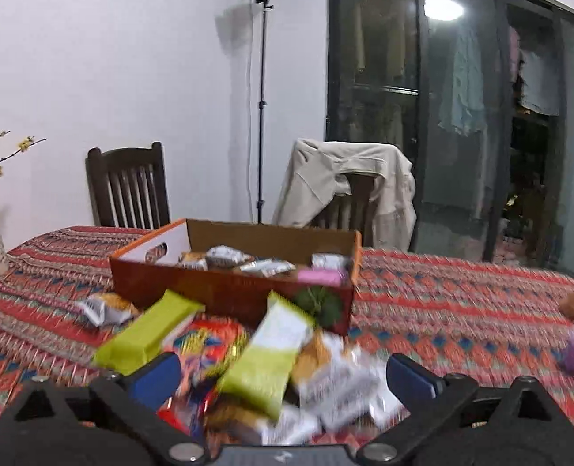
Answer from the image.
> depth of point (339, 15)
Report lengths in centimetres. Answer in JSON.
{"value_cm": 177.5}
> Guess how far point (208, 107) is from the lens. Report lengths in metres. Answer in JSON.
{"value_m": 1.705}
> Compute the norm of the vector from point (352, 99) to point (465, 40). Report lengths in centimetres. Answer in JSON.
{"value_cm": 111.4}
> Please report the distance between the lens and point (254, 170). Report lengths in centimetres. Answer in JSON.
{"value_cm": 200.9}
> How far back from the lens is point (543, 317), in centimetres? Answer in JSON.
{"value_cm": 39.7}
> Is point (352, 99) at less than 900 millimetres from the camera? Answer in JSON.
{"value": false}
